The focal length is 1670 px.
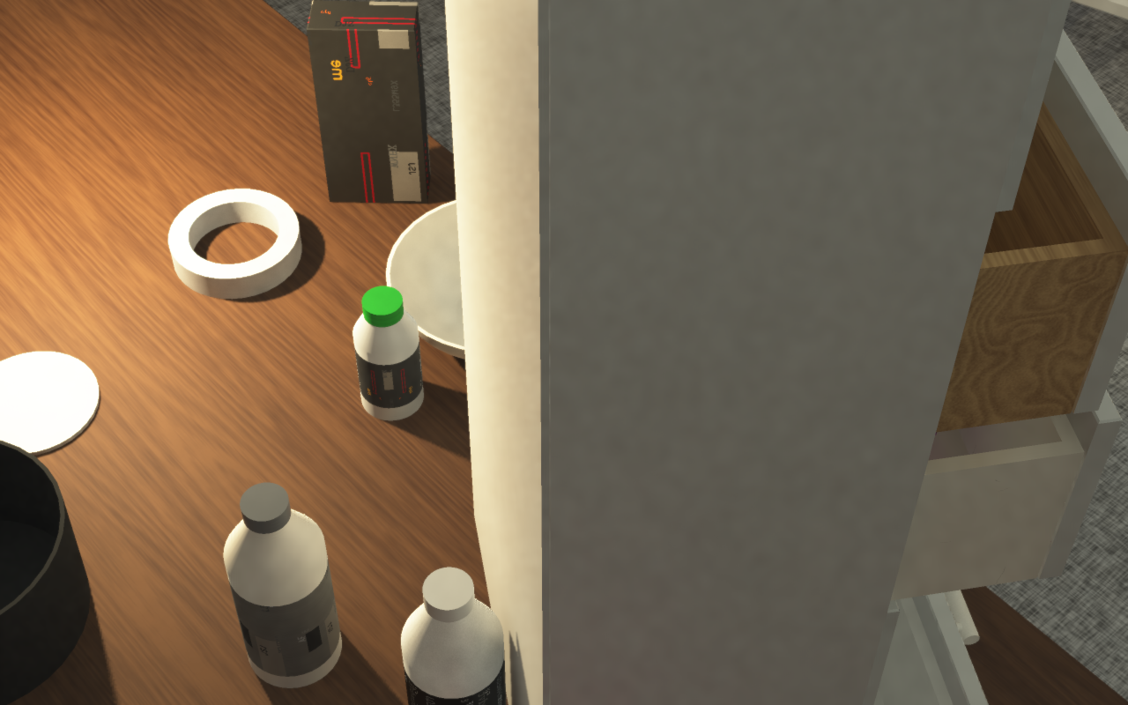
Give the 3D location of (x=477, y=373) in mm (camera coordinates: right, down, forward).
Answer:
(-53, 13, 1009)

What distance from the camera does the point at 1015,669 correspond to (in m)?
1.144

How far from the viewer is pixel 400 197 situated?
57.04 inches

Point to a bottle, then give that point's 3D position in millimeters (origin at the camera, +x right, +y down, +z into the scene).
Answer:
(453,646), at (-65, 174, 984)

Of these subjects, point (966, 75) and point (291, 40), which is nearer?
point (966, 75)

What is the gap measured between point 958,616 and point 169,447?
59.6cm

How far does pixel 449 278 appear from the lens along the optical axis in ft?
4.532

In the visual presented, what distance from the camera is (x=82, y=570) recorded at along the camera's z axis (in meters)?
1.157

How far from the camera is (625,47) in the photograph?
545 mm

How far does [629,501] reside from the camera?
2.400 feet

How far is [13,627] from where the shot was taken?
107.4cm

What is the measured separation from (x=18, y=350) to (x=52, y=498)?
0.222 meters

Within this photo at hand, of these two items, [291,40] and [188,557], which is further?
[291,40]

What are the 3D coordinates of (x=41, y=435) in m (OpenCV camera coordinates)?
(-0.399, 0.064, 1.272)

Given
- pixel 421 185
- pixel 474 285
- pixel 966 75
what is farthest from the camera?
pixel 421 185

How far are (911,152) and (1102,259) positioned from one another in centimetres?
12.8

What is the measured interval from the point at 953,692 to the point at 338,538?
45.8 centimetres

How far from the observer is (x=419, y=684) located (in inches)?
39.63
